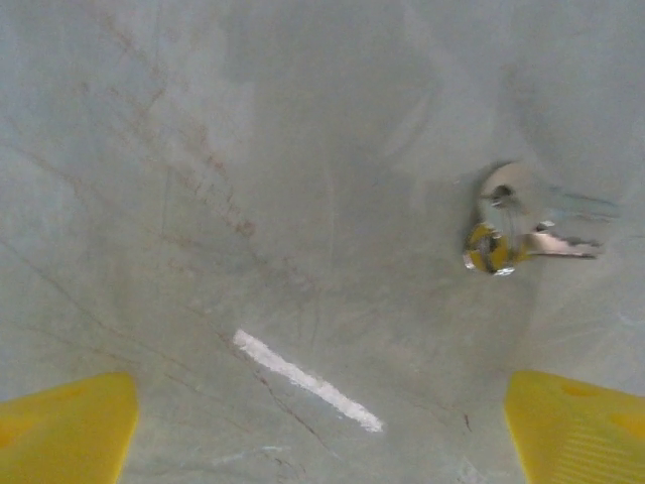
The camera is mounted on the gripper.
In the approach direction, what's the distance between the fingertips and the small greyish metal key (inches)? 0.3
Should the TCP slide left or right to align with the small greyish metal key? right
